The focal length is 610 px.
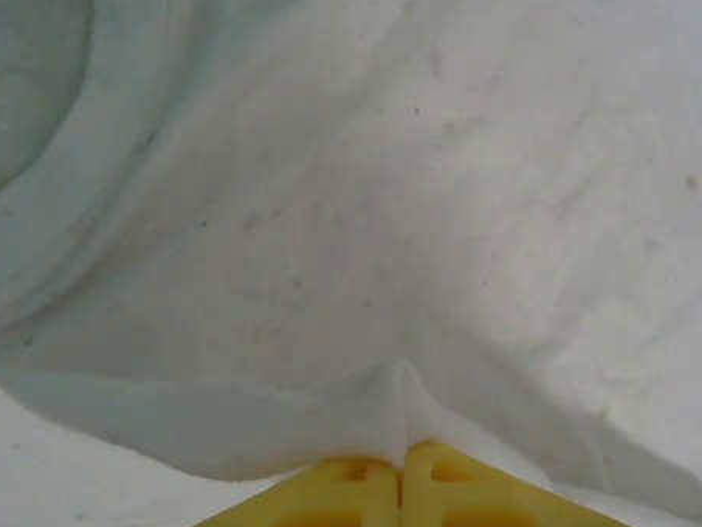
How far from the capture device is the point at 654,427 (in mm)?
285

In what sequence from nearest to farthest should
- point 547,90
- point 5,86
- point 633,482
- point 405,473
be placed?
point 405,473 → point 5,86 → point 547,90 → point 633,482

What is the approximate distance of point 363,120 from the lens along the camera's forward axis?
0.735ft

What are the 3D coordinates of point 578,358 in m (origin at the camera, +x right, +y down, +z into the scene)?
(0.102, 0.043, 0.266)

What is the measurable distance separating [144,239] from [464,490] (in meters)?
0.156

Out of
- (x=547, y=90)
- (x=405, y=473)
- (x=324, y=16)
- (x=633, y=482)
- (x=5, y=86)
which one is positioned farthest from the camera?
(x=633, y=482)

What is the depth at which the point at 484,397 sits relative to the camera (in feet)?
0.824

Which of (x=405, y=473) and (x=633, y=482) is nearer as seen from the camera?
(x=405, y=473)

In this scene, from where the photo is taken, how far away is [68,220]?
195mm

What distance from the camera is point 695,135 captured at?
0.279 meters

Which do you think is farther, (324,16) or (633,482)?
(633,482)

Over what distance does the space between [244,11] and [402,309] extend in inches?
4.76

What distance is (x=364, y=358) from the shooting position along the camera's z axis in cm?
23.2

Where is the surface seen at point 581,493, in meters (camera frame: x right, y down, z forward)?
(0.105, 0.105, 0.272)

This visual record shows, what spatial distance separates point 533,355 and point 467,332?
3.5 centimetres

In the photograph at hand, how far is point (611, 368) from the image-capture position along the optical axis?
10.73 inches

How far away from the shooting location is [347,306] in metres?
0.228

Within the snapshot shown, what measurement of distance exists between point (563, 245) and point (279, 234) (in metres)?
0.124

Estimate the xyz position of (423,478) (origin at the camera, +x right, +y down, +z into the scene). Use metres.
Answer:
(0.009, 0.027, 0.078)

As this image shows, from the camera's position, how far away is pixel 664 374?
284 millimetres

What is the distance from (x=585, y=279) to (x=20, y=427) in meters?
0.220

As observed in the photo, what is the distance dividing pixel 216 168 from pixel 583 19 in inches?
6.63

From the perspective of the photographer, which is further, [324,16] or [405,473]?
[324,16]
